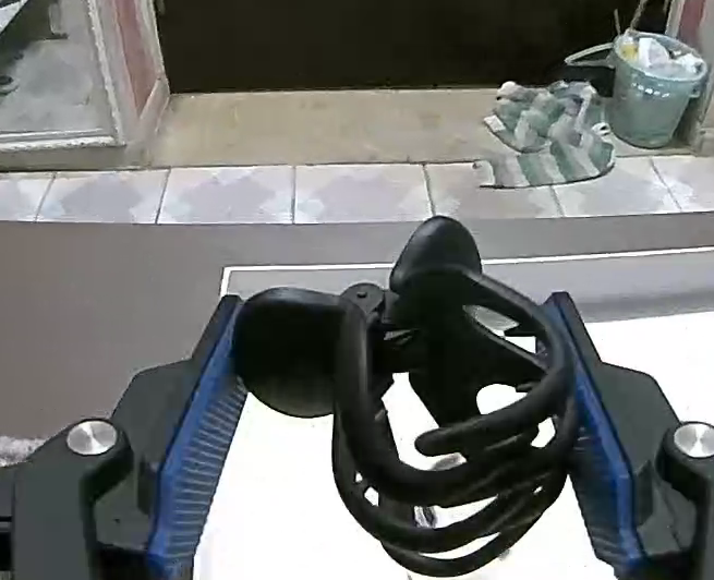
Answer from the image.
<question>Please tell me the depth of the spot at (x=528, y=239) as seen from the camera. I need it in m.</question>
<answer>0.35 metres</answer>
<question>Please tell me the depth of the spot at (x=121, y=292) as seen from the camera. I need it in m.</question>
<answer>0.32 metres</answer>
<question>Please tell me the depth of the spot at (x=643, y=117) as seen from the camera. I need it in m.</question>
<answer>1.59 metres</answer>
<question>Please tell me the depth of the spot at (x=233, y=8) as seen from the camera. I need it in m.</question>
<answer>1.64 metres</answer>
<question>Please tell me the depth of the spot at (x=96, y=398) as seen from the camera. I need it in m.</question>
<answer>0.28 metres</answer>
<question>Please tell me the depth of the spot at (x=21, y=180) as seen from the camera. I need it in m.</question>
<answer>1.55 metres</answer>
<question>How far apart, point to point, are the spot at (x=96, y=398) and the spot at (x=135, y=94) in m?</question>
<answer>1.45 metres</answer>
